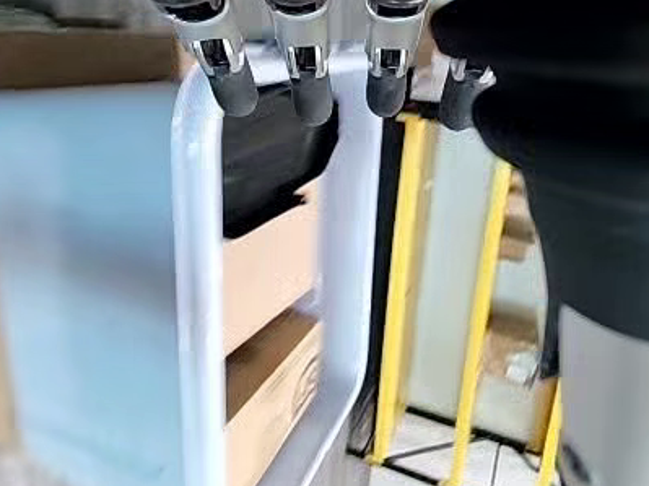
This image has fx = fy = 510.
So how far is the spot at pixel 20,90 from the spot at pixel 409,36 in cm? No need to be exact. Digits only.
39
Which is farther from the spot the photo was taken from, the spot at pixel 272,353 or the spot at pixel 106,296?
spot at pixel 272,353
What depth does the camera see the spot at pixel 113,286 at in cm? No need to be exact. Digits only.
40
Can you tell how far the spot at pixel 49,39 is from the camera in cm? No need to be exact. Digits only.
48
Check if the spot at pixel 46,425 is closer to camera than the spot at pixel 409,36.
no
